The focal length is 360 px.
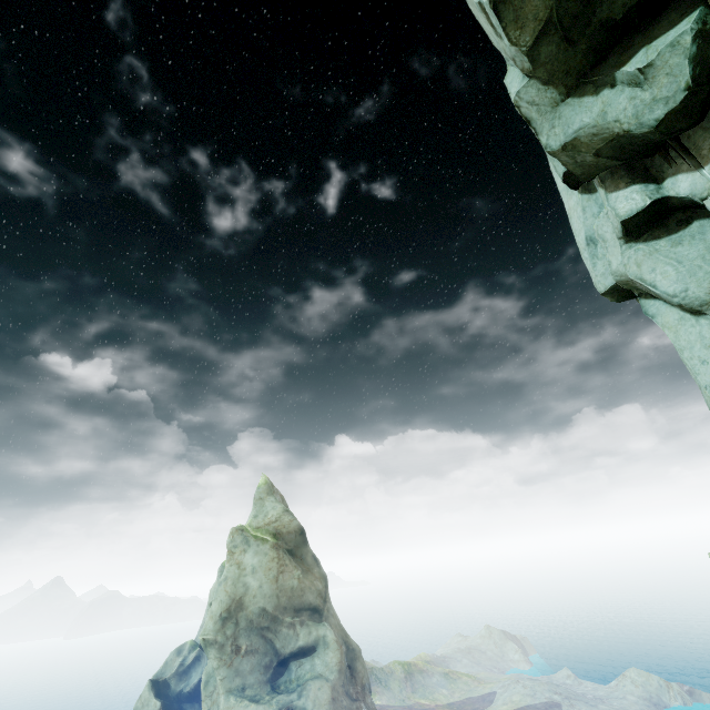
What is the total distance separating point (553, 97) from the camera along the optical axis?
594 centimetres

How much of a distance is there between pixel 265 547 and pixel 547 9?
46.1 meters

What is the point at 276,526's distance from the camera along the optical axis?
42.6 metres

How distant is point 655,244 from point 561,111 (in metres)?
2.74

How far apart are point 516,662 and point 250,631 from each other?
69.3 meters

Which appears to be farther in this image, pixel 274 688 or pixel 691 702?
pixel 691 702

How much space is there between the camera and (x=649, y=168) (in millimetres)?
5918

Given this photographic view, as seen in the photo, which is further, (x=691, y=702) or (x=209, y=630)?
(x=691, y=702)

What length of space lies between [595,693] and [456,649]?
29.7m

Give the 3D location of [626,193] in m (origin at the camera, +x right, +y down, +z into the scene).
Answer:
(4.62, -2.75, 6.04)

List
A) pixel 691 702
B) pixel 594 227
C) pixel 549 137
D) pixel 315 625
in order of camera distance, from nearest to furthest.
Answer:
pixel 549 137, pixel 594 227, pixel 315 625, pixel 691 702

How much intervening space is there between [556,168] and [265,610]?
43606mm

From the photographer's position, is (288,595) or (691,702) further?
(691,702)

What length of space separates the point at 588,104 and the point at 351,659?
4706 centimetres

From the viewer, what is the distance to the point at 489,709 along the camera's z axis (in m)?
49.2

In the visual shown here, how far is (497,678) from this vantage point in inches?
2515

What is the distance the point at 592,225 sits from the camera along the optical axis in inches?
308

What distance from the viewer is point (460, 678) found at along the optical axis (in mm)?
60031

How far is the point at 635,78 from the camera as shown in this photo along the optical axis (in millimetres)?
4918

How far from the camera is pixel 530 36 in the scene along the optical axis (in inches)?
213

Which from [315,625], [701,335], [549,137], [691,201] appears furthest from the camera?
[315,625]

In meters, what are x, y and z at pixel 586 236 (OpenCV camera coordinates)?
(5.22, -2.67, 8.02)

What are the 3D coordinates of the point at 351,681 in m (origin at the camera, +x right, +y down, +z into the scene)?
(-0.38, 31.75, 34.50)
